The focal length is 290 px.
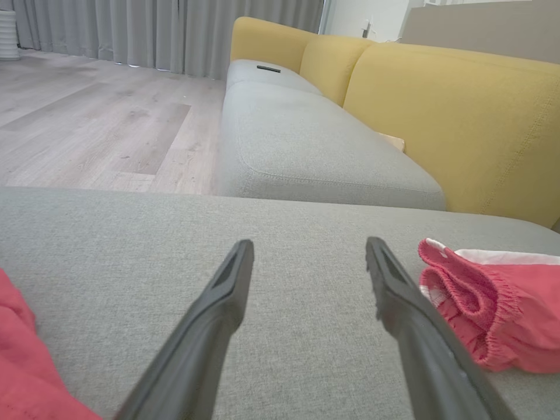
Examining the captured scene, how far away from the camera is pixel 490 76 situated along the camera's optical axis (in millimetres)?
685

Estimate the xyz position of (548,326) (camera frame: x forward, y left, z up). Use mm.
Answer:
(189, -205, -90)

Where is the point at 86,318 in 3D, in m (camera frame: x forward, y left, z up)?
(0.205, 0.135, -0.076)

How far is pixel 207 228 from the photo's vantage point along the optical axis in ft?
1.060

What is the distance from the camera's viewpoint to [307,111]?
3.289 feet

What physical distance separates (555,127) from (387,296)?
2.517ft

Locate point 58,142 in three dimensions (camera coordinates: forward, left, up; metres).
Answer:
(1.317, 0.963, 0.295)

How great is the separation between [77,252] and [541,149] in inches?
33.16

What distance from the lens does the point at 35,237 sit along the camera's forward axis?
0.276m

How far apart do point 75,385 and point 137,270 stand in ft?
0.320

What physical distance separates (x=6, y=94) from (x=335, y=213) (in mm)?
2236

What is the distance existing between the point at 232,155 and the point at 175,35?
10.509 feet

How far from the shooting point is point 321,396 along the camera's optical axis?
7.00 inches

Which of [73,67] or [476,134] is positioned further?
[73,67]

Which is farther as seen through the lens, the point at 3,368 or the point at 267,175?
the point at 267,175

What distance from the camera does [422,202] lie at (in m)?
0.675

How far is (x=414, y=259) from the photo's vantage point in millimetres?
318

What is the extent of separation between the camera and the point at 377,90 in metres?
1.231

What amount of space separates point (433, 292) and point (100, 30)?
3.953m

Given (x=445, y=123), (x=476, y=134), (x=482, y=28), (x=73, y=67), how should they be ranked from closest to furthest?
(x=476, y=134) < (x=445, y=123) < (x=482, y=28) < (x=73, y=67)

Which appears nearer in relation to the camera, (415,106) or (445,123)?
(445,123)

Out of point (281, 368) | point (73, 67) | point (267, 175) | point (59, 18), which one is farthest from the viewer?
point (59, 18)

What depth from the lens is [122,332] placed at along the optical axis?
200 millimetres
